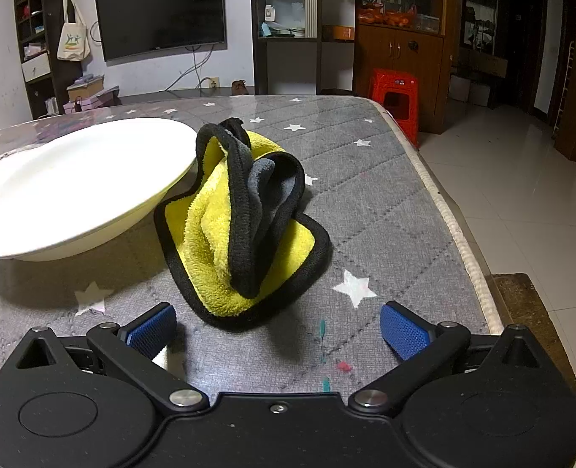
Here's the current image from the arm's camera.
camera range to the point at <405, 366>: 6.6 centimetres
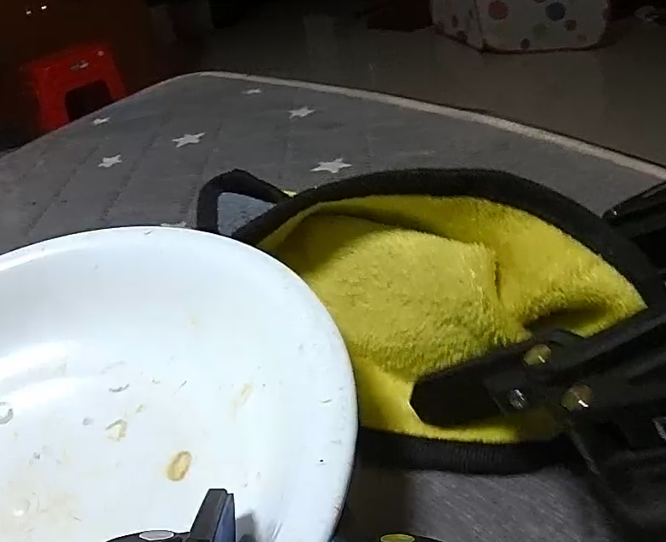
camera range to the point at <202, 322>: 19.0 centimetres
